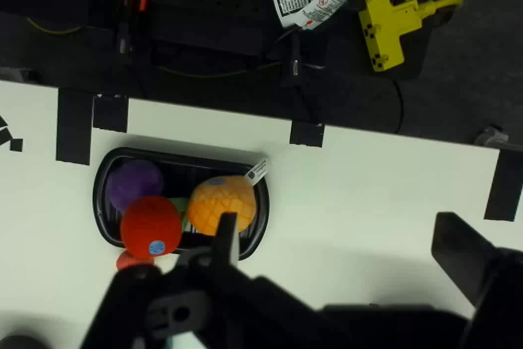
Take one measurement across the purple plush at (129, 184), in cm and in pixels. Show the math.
Real size ≈ 8.3 cm
Opposite edges: (106, 195), (160, 171)
Size in pixels = √((160 − 106)² + (195 − 171)²) = 59 px
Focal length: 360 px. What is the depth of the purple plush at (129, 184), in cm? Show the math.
Distance from the camera = focal length × real size / size in pixels = 360 × 8.3 / 59 = 50.6 cm
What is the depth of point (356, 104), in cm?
132.0
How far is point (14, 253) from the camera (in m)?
0.577
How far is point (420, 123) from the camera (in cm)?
134.7
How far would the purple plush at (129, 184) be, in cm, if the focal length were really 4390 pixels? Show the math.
Distance from the camera = focal length × real size / size in pixels = 4390 × 8.3 / 59 = 617.6 cm
